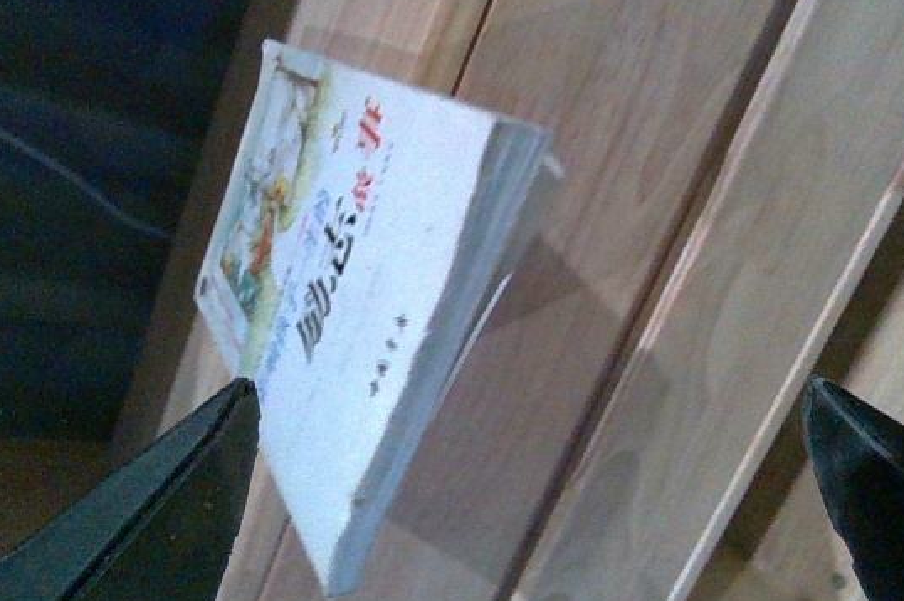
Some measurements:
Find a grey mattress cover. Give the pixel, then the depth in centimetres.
not found
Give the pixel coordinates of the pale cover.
(363, 331)
